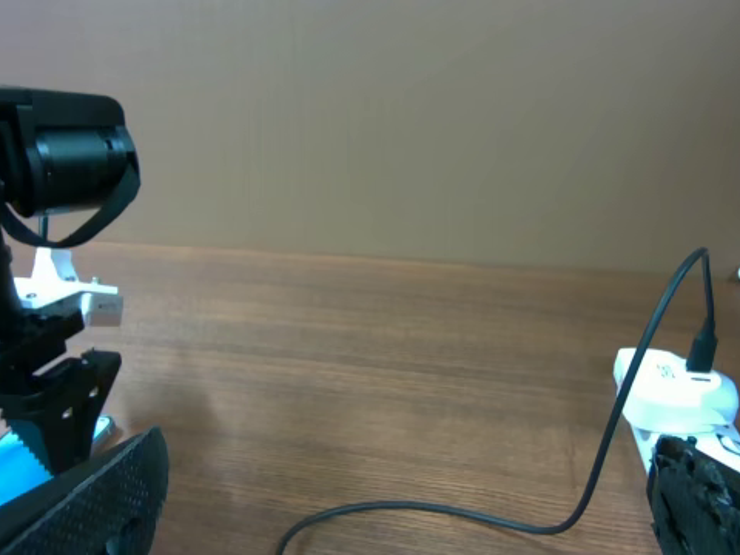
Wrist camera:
Find how much deeper point (555,301) is than point (233,413) in this image. No need to be exact.
=> roughly 15 cm
Depth to point (395,398), please. No need to be exact.
=> roughly 40 cm
What's the z-distance of point (147,329) from the camera? No need to be exact.
=> roughly 51 cm
How far into the scene is point (563,134), counting from the camera? No need to be exact.
=> roughly 55 cm
Where along the depth axis is point (301,210), counting from the camera? No need to be exact.
=> roughly 65 cm
Looking at this photo, what's the depth of point (170,369)? No need to be exact.
=> roughly 45 cm
What is the distance between point (563,134) and point (301,210), measured point to point? No need to be exact.
=> roughly 33 cm
Could you work out the distance between point (233,413) and point (170,369)? No need to be exact.
=> roughly 9 cm
